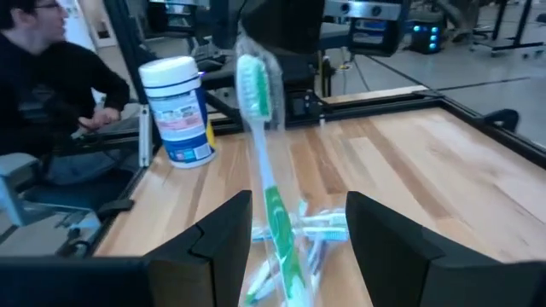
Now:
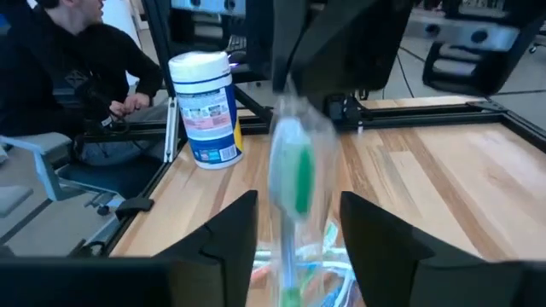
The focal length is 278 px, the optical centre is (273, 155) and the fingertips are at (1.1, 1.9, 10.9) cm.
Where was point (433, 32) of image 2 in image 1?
[346, 10]
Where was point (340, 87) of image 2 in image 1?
[282, 47]
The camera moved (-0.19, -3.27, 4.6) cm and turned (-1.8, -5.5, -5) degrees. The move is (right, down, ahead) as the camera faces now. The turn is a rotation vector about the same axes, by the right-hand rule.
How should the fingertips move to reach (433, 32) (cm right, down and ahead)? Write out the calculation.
Match in image 1: (346, 10)
Lens distortion: small
Corrected for the turn = (346, 10) rotated by (1.8, 5.5, 5) degrees = (390, 2)
Parallax in x = 390 - 433 = -43 px
Pixels from centre = 390 - 273 = 117 px
Depth = (focal length * move right - pixels from centre * move ahead) / parallax = (278 * (-0.19) - 117 * 4.6) / (-43) = (-52.82 - 538.2) / (-43) = -591.02 / (-43) = 13.7 cm
Right of the camera = (x - centre x) * depth / focal length = (433 - 273) * 13.7 / 278 = 7.9 cm
Down from the camera = (y - centre y) * depth / focal length = (32 - 155) * 13.7 / 278 = -6.1 cm
From the fingertips = (right, down, depth) - fingertips = (7.9, -6.1, 13.7) - (1.1, 1.9, 10.9) = (6.8, -8.0, 2.8) cm
Would closing now pinch that exact spot? no
